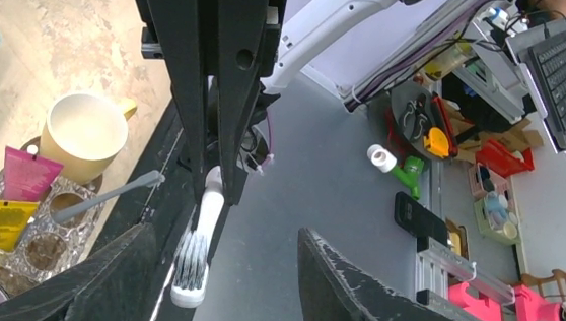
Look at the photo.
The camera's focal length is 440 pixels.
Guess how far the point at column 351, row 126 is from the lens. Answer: Looks like 36.6 inches.
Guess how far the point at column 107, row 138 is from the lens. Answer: Looks like 18.6 inches.
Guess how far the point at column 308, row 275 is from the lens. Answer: Looks like 4.5 inches.
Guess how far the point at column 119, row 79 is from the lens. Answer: Looks like 25.2 inches.
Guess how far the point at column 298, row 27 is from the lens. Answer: Looks like 22.6 inches.
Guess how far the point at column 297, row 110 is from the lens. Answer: Looks like 33.4 inches.
